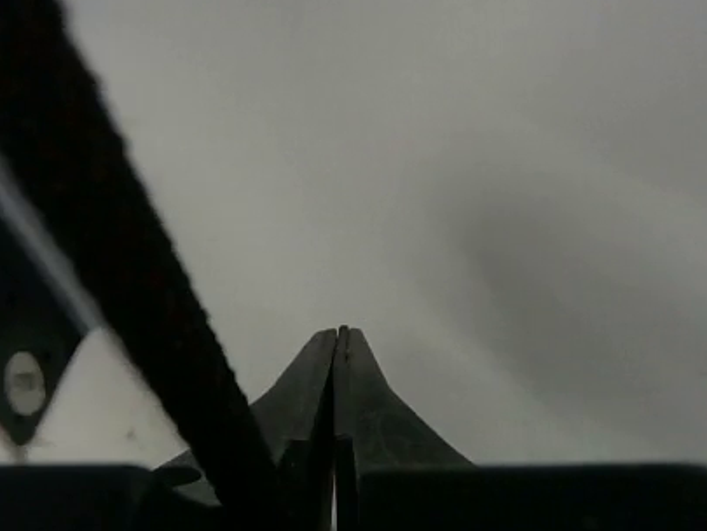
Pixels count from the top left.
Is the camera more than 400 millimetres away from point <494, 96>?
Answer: no
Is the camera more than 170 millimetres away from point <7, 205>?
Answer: yes
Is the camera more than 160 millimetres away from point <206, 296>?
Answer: yes
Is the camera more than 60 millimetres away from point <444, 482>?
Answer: no
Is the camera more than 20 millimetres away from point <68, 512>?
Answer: yes
